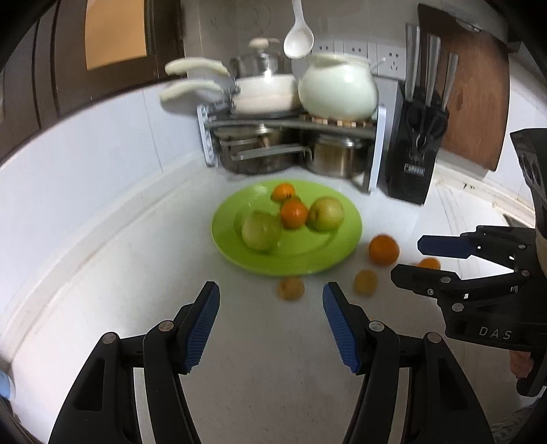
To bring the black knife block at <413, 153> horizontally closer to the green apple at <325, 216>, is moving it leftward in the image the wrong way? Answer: No.
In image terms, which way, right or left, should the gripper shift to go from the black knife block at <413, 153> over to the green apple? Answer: Left.
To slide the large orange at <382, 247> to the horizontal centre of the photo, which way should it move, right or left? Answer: Left.
